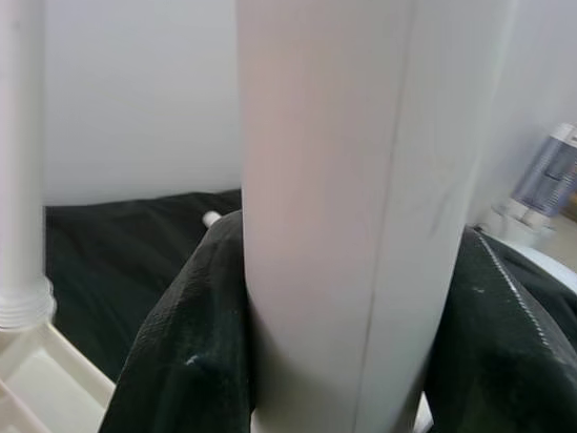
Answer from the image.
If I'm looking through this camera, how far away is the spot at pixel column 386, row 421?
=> 2.7 inches
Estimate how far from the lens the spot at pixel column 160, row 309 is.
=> 2.4 inches
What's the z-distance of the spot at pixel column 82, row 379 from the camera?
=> 14.6 inches
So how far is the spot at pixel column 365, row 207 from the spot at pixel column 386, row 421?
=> 1.5 inches
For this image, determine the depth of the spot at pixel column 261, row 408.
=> 2.8 inches
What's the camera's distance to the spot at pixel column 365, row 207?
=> 2.1 inches
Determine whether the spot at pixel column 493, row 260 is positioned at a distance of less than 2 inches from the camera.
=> no
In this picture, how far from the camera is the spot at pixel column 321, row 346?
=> 2.4 inches
